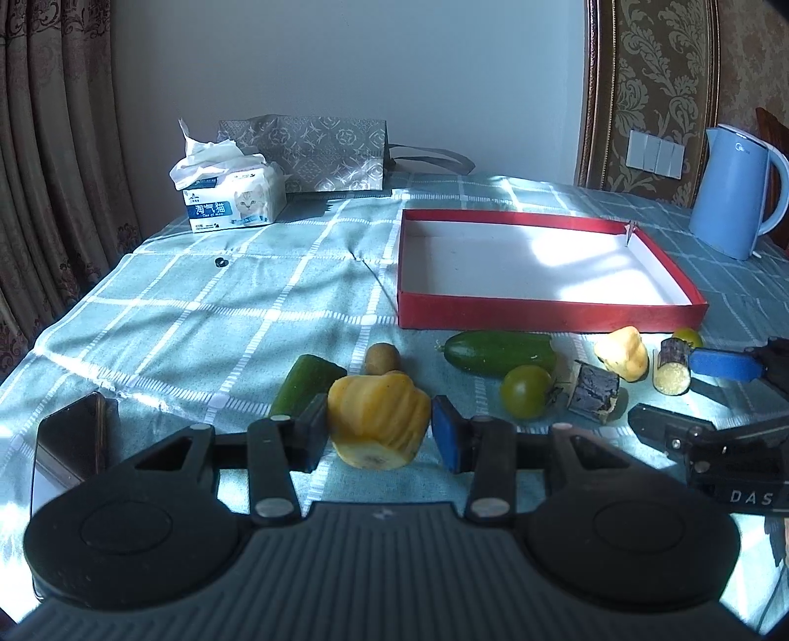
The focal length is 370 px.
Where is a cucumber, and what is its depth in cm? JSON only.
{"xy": [483, 352], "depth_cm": 23.8}
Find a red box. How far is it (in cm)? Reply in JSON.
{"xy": [469, 270], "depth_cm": 36.1}
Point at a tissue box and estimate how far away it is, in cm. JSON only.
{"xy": [250, 196], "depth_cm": 45.2}
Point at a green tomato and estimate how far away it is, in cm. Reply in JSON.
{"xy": [524, 390], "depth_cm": 20.5}
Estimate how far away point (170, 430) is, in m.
0.210
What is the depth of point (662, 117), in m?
0.570
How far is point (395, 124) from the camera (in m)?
0.770
